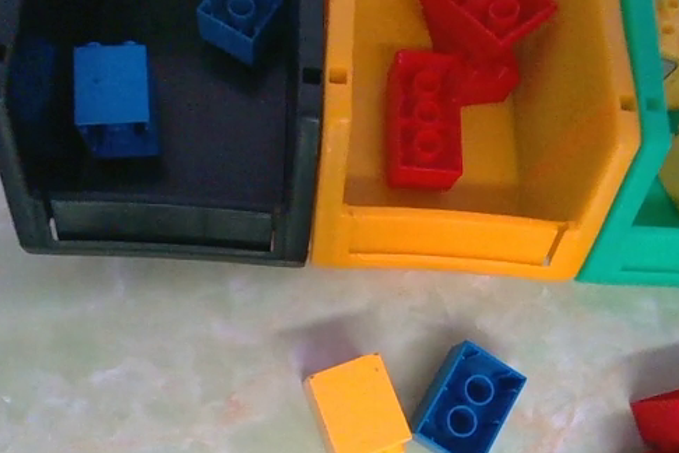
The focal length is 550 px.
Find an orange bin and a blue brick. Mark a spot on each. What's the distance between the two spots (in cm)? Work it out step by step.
Orange bin: at (549, 153), depth ≈ 25.4 cm
Blue brick: at (115, 85), depth ≈ 24.0 cm
Difference across the image ≈ 19.9 cm
Depth difference = 25.4 - 24.0 = 1.4 cm
Distance = √(difference across the image² + depth difference²) = √(19.9² + 1.4²) = 19.9 cm
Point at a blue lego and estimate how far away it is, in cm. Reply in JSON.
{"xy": [463, 411], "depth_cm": 24.1}
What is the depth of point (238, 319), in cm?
25.8
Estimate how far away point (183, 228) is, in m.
0.227
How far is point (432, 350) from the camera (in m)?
0.264
